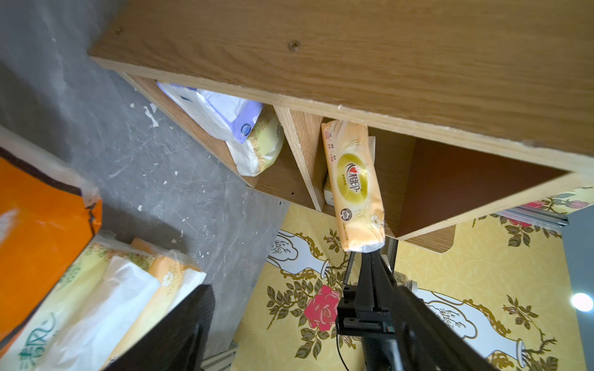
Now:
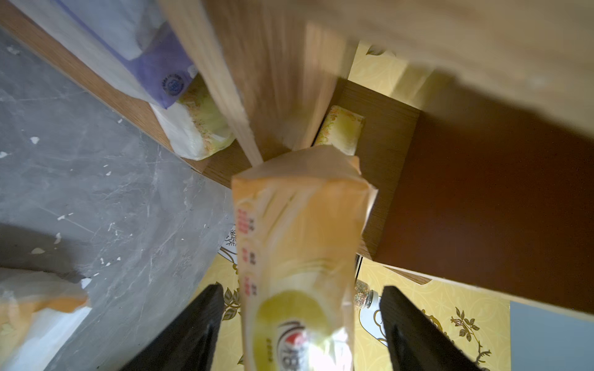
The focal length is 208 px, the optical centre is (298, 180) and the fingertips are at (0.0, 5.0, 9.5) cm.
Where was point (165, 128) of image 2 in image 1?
[234, 157]
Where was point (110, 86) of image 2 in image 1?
[209, 136]
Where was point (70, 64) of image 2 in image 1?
[195, 129]
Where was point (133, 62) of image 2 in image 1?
[231, 122]
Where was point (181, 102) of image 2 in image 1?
[247, 138]
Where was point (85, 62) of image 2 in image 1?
[203, 127]
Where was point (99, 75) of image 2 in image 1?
[207, 132]
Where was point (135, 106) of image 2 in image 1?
[219, 146]
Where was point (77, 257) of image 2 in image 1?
[189, 249]
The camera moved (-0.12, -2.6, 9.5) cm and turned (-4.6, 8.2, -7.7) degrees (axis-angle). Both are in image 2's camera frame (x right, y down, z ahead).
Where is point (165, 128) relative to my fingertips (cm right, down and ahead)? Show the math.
In image 1: (234, 157)
Lens distortion: small
Without the rotation = (234, 157) rotated by (4.6, -8.2, 7.7) degrees = (204, 127)
Shift in x = 204 - 165 = 39 px
Pixels from centre = 204 - 298 = -94 px
Depth = (focal length · move right - pixels from centre · move ahead) / shift = (208 · (-0.12) - (-94) · 9.5) / 39 = (-24.96 - (-893)) / 39 = 868.04 / 39 = 22.3 cm
Right of the camera ≈ -14.3 cm
Down from the camera ≈ -5.2 cm
Offset = (right, down, depth) - fingertips = (-14.3, -5.2, 22.3) - (0.0, 5.0, 9.5) = (-14.3, -10.2, 12.8) cm
Between the fingers? no
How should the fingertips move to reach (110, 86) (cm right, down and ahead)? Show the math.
In image 1: (209, 136)
Lens distortion: small
Without the rotation = (209, 136) rotated by (4.6, -8.2, 7.7) degrees = (177, 99)
Shift in x = 177 - 110 = 67 px
Pixels from centre = 177 - 298 = -121 px
Depth = (focal length · move right - pixels from centre · move ahead) / shift = (208 · (-0.12) - (-121) · 9.5) / 67 = (-24.96 - (-1149.5)) / 67 = 1124.54 / 67 = 16.8 cm
Right of the camera ≈ -15.3 cm
Down from the camera ≈ -7.1 cm
Offset = (right, down, depth) - fingertips = (-15.3, -7.1, 16.8) - (0.0, 5.0, 9.5) = (-15.3, -12.1, 7.3) cm
Between the fingers? no
